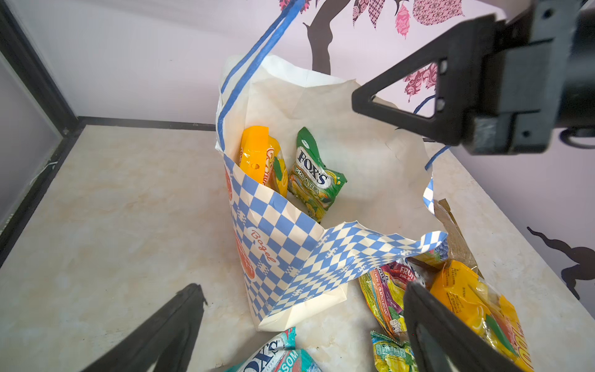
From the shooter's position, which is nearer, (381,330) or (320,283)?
(320,283)

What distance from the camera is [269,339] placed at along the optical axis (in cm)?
32.4

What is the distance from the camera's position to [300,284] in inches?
7.59

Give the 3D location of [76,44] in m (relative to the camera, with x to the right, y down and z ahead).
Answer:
(-0.424, -0.254, 0.396)

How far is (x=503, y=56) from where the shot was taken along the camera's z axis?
0.096 m

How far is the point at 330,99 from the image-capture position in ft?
1.108

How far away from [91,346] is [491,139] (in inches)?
17.94

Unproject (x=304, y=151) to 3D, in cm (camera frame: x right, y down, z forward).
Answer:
(1.4, -6.2, 38.9)

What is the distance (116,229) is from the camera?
0.361 meters

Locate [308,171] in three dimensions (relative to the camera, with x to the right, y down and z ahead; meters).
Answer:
(0.022, -0.027, 0.391)

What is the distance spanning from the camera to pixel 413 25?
1.669 feet

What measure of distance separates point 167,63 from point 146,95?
0.095m

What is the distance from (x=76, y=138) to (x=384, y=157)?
24.26 inches

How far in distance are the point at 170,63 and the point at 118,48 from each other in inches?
3.53

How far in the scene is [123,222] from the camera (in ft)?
1.213

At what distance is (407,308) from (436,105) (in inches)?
4.61

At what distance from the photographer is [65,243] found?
1.096 ft

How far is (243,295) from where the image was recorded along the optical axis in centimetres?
35.0

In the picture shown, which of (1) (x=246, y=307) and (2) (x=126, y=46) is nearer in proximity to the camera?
(1) (x=246, y=307)

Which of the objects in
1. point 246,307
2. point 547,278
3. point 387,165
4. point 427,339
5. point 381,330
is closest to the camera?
point 427,339

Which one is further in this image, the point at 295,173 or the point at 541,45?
the point at 295,173

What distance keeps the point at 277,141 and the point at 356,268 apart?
27.0 cm

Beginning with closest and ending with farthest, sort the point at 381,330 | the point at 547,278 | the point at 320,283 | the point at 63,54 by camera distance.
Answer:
the point at 320,283 → the point at 381,330 → the point at 63,54 → the point at 547,278
